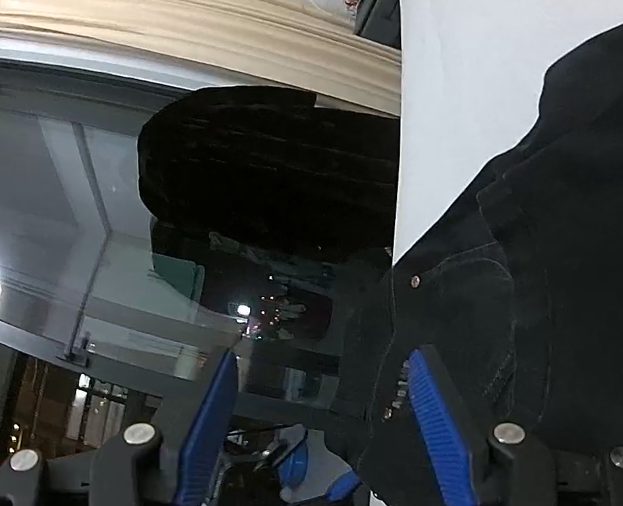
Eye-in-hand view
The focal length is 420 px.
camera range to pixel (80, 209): 1.62 m
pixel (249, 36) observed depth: 1.77 m
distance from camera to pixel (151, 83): 1.78 m
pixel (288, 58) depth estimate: 1.78 m
